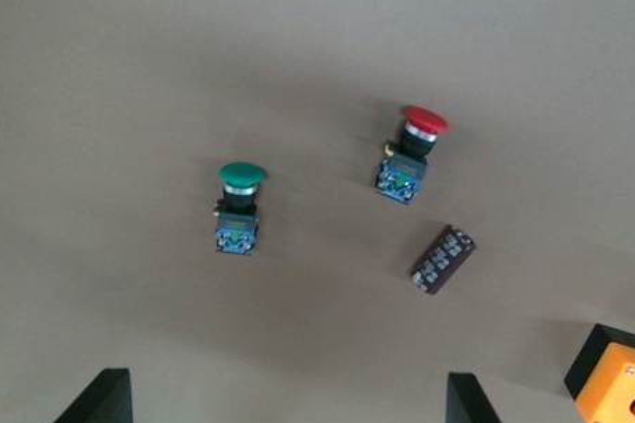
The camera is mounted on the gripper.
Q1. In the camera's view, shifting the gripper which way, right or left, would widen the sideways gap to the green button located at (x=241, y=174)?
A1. right

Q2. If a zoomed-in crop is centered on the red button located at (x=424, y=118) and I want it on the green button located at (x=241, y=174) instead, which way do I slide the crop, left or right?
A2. left

